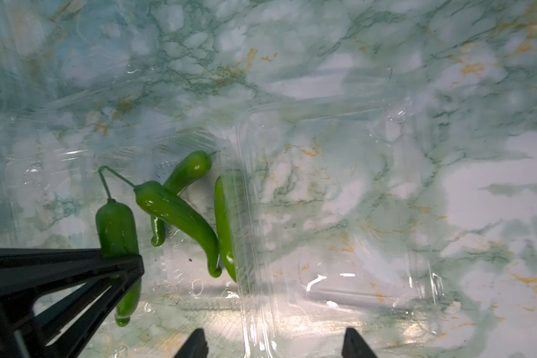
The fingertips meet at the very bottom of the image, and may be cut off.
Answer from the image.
Operator: You're trying to reach the pepper seen at (x=221, y=214). Move left or right?
Robot: left
Operator: How far ahead of your fingertips is the pepper seen at (x=221, y=214), counting only the way the gripper faces?
Robot: 11.9 centimetres
